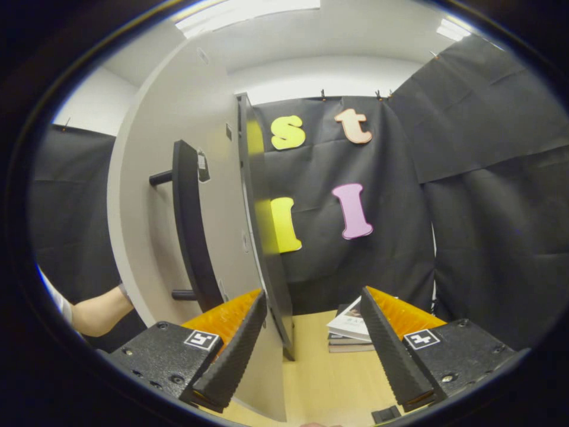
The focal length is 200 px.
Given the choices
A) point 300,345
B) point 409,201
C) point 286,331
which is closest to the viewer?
point 286,331

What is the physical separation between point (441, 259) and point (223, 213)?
86.6 cm

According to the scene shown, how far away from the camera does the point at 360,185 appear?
746 millimetres

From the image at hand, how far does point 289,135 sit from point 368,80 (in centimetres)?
65.2

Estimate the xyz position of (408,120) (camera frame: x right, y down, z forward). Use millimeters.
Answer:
(546, -498, 640)

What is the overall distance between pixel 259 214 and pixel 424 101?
2.705 feet

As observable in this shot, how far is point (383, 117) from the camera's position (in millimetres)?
731

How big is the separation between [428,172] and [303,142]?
1.895 feet

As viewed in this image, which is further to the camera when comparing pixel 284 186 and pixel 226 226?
pixel 284 186

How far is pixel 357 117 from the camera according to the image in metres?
0.763

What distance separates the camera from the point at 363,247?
28.84 inches

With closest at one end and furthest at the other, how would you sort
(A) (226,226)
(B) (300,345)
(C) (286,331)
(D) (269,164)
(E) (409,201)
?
1. (A) (226,226)
2. (C) (286,331)
3. (B) (300,345)
4. (E) (409,201)
5. (D) (269,164)

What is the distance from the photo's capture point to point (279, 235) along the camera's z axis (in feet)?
2.639

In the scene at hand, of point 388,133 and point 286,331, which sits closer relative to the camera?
point 286,331

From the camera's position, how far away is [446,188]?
0.537 m

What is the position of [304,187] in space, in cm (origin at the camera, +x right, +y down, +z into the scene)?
(8.4, -12.6, 81.0)

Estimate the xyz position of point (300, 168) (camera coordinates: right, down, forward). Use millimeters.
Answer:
(66, -228, 823)

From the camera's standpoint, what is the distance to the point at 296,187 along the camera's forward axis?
2.687 feet

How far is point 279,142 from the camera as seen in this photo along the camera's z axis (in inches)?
33.03

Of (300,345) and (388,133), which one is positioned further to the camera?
(388,133)

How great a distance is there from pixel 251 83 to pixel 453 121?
115.8 cm

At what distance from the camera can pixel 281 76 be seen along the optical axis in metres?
0.921

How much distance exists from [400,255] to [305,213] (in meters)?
0.467
